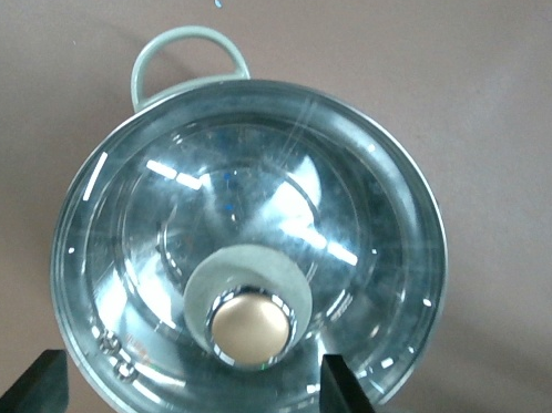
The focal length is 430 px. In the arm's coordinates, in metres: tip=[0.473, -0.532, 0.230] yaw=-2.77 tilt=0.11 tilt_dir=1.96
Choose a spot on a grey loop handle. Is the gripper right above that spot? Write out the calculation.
Grey loop handle: at (192, 31)
Going straight down, the gripper lands at: (200, 322)
Offset right in the image ≈ -0.004 m
Offset up in the image ≈ 0.147 m
Image right, in the arm's axes = (cos(yaw), sin(yaw)) = (cos(-2.77), sin(-2.77)) = (-0.932, -0.363)
Image up, in the arm's axes = (-sin(yaw), cos(yaw)) = (0.363, -0.932)
Move = offset right × image right + offset up × image up = -0.004 × (-0.932, -0.363) + 0.147 × (0.363, -0.932) = (0.057, -0.136) m
New position = tip + move = (0.473, -0.532) + (0.057, -0.136) = (0.530, -0.668) m
Distance to move = √(0.057² + (-0.136)²) = 0.147 m
Lined up (within 0.02 m)? 0.147 ≥ 0.02, so no
